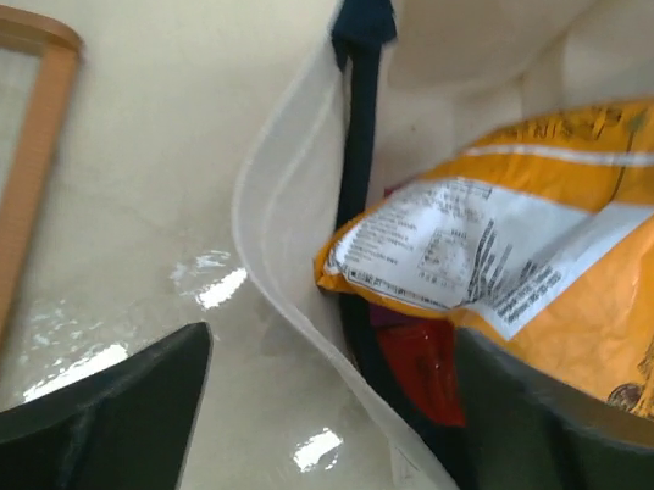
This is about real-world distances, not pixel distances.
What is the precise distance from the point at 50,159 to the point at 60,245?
60 millimetres

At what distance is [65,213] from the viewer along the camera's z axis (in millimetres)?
348

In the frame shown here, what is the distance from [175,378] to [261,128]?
299 millimetres

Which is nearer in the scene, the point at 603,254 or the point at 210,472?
the point at 603,254

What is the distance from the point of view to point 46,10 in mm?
373

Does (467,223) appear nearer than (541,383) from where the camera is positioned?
No

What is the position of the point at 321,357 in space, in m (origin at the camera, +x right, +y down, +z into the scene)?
(-0.004, 0.086, 0.363)

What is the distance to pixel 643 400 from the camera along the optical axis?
140 mm

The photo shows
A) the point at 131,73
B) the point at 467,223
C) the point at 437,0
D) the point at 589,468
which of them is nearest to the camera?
the point at 589,468

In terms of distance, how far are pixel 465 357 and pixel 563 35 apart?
0.279 meters

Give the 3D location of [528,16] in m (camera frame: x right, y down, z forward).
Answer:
(0.121, -0.137, 0.278)

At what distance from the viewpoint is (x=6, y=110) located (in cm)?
35.1

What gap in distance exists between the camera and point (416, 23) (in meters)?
0.296

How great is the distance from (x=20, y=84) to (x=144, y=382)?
1.129 feet

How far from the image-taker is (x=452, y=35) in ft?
0.999

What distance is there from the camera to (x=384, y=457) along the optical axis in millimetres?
359

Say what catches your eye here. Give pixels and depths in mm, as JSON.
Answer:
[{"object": "wooden rack", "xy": [21, 204], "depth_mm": 321}]

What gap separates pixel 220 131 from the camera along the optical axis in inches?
15.03
